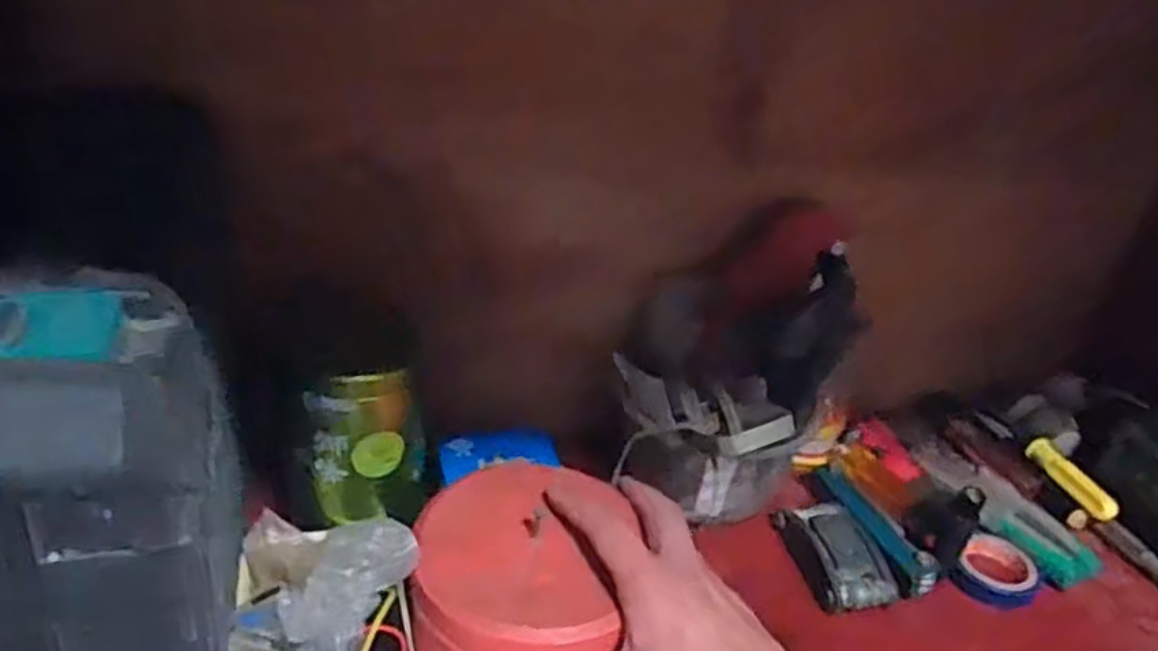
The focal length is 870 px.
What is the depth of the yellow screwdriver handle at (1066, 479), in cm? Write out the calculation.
Opposite edges: (1031, 440), (1114, 519)
True size ~ 8.1 cm
Size in pixels = sqrt((1114 - 1031)**2 + (519 - 440)**2) = 115 px
Distance from the camera = focal length * true size / size in pixels = 870 * 8.1 / 115 = 61.3 cm
